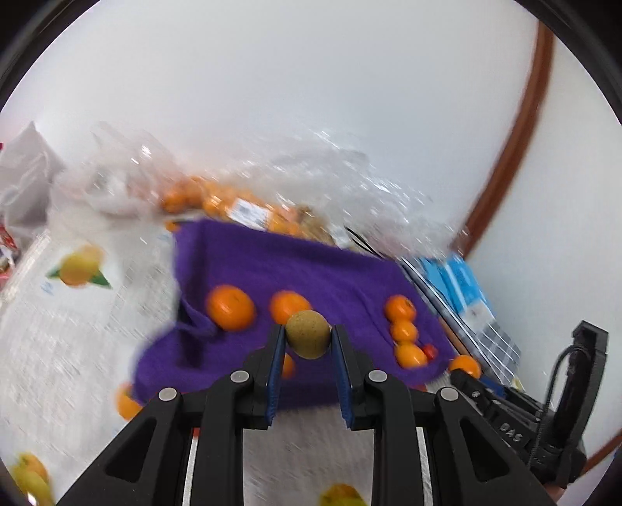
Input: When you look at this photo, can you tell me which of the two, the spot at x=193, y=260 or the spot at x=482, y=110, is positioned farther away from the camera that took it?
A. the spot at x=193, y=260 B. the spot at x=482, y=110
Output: B
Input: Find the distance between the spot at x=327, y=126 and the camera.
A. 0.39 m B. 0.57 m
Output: A
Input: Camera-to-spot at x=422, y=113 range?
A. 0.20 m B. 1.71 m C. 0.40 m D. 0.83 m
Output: C
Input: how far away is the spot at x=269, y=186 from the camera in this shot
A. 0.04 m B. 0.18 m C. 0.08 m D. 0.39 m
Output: D
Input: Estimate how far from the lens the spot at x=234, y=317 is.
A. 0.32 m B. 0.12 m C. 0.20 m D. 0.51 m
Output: C
